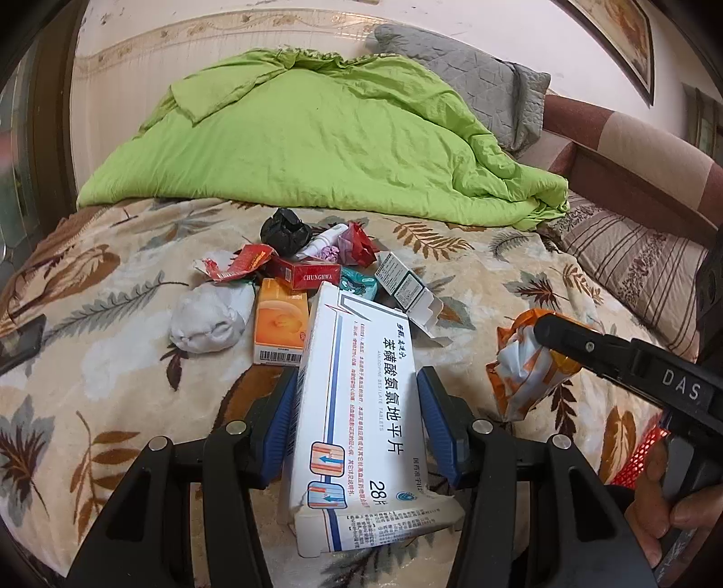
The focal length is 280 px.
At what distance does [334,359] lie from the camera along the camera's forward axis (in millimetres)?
108

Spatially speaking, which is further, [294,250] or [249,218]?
[249,218]

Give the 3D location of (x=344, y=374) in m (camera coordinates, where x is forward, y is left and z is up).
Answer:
(0.105, 0.006, -0.028)

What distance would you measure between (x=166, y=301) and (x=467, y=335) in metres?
0.321

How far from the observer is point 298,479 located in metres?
0.070

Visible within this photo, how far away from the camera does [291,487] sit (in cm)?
6.7

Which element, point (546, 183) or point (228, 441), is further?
point (546, 183)

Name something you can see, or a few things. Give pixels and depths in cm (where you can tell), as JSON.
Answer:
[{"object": "green quilt", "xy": [316, 136], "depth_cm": 51.8}, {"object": "grey pillow", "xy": [479, 77], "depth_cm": 63.1}, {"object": "long white tablet box", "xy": [362, 407], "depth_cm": 9.8}, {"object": "dark phone", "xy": [21, 344]}, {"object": "leaf-patterned bed blanket", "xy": [113, 317]}]

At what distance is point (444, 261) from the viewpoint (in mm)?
409

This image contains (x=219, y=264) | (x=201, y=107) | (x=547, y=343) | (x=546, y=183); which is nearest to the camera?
(x=547, y=343)

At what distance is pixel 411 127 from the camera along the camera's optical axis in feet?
1.960

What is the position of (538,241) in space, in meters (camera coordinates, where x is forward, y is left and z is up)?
(0.575, -0.443, 0.149)

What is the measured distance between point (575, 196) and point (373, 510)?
1015 millimetres

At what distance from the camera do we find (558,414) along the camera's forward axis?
20.3 cm

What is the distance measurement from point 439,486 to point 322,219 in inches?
17.14

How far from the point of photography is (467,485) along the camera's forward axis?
0.209 feet

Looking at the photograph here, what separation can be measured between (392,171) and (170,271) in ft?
1.586

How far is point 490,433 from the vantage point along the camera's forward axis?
0.072m
